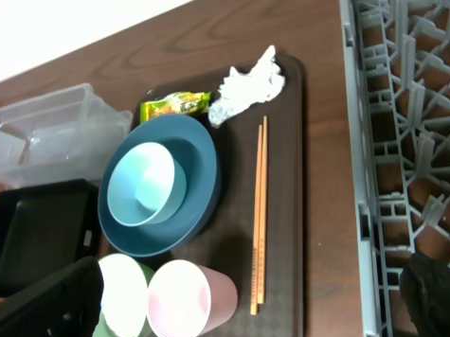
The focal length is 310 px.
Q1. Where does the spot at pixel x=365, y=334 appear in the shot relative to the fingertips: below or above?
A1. below

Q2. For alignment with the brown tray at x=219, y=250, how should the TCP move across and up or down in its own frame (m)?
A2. left by 0.037 meters; down by 0.187 meters

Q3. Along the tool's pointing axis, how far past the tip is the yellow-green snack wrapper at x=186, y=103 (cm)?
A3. about 41.9 centimeters

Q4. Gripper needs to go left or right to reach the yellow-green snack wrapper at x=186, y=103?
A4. left

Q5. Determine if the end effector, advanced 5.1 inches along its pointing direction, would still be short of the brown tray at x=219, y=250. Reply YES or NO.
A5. YES

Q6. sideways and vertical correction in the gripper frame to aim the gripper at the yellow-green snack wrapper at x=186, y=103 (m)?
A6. left by 0.101 meters; down by 0.038 meters

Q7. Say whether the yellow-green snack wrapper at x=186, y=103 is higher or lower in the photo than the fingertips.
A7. higher

